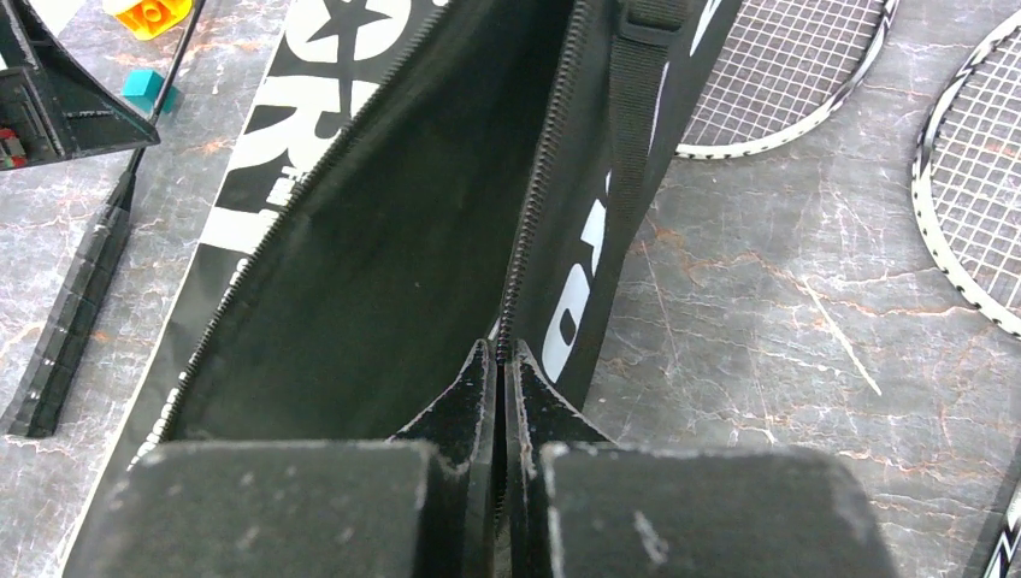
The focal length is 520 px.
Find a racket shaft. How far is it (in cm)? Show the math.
Pixel: (47, 378)
Opposite edges: (26, 435), (114, 204)
Apparent size = √((114 − 26)² + (435 − 204)²) = 247 px
True size ≈ 17.2 cm
Depth = focal length × true size ÷ apparent size = 520 × 17.2 ÷ 247 = 36.2 cm
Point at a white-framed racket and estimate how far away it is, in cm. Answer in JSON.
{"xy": [802, 45], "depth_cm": 32.1}
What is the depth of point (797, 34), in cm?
32.4
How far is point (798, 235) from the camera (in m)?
0.290
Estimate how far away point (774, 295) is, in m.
0.283
